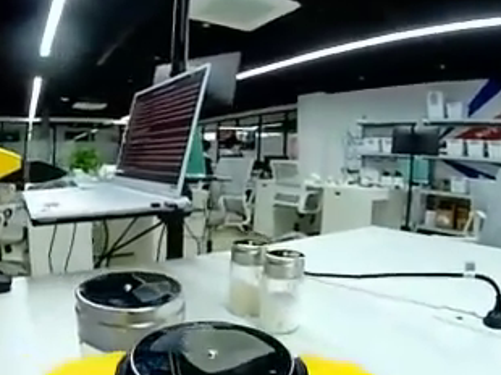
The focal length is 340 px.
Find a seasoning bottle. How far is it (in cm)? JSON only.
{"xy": [283, 262], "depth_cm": 34.7}
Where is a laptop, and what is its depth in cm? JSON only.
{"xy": [146, 185], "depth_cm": 66.4}
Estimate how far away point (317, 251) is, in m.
0.738
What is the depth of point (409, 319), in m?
0.365
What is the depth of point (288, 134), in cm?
544.1
